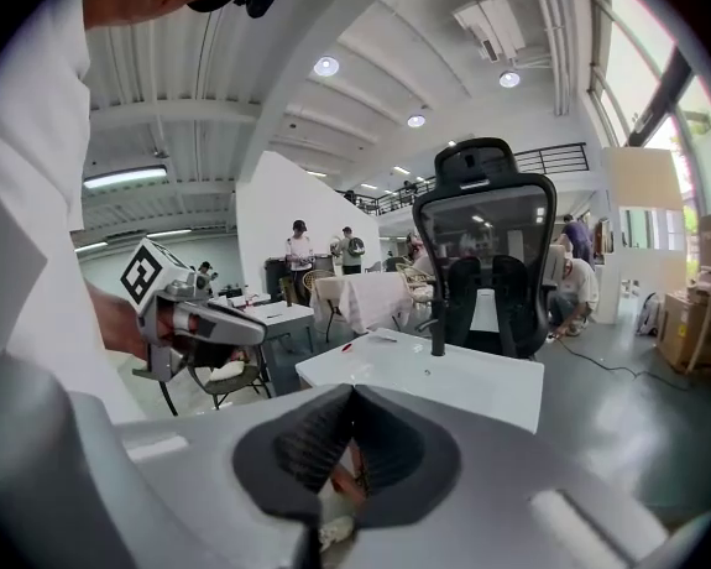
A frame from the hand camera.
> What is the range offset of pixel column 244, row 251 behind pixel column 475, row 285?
Just about 2.26 m.
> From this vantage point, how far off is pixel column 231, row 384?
Depth: 1.05 m.
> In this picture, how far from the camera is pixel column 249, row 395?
Somewhere near 1.50 m.
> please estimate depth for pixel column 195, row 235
It's about 4.36 m away.
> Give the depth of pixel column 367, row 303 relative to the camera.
1.43 m.
